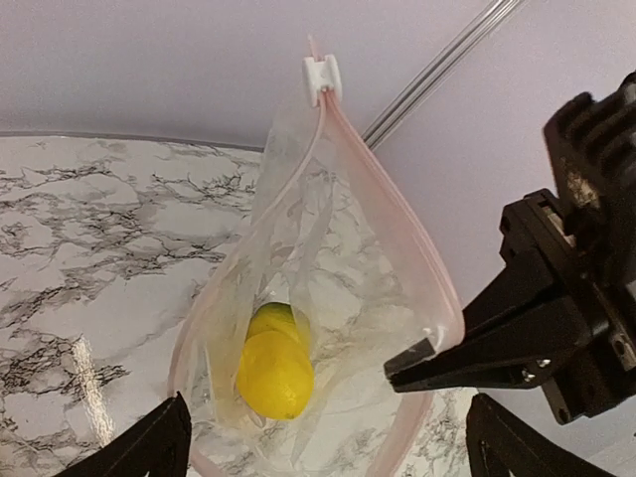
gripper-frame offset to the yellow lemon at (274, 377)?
left by 1.7 inches, down by 5.1 inches and forward by 5.4 inches
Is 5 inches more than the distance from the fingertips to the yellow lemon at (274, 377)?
no
